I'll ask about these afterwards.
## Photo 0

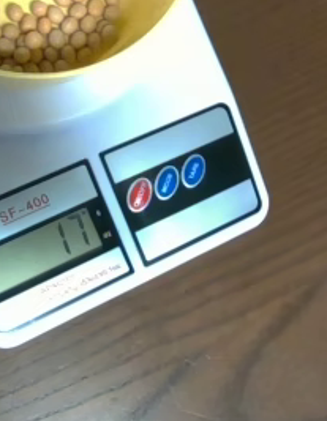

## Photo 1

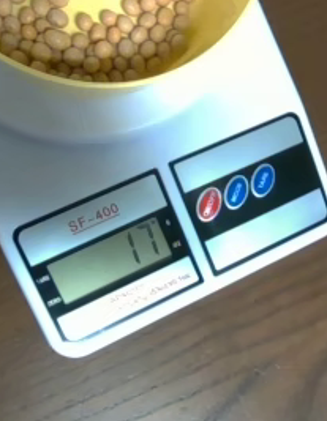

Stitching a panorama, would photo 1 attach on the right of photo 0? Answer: no
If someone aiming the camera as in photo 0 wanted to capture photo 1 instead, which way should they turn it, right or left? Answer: left
